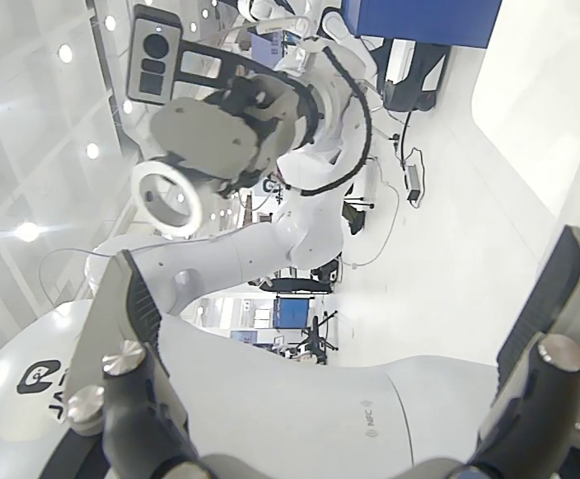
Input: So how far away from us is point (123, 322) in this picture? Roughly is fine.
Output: 0.1 m
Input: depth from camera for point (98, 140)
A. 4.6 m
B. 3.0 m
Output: A
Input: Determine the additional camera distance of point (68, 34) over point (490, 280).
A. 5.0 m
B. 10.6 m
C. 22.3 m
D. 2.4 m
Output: D
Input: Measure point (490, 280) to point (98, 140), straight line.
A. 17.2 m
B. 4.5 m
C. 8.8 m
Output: B
